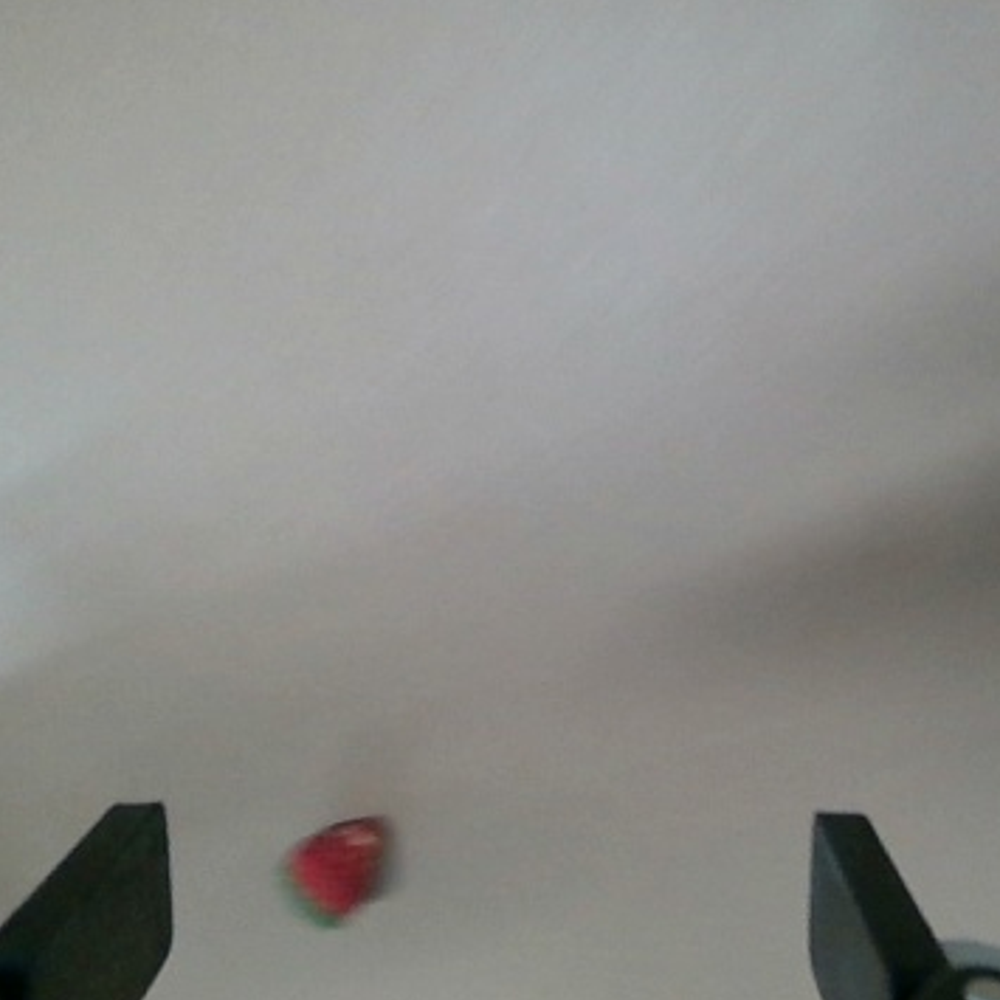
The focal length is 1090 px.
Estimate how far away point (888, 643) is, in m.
0.309
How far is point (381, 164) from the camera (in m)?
0.326
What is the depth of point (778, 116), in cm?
28.9
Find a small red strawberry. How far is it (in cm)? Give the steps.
Location: (333, 866)
Edge pixels: (296, 901), (389, 831)
Size in pixels = sqrt((389 - 296)**2 + (901 - 831)**2) = 116 px
Actual size ~ 3.7 cm
Depth = focal length * actual size / size in pixels = 1090 * 3.7 / 116 = 34.8 cm
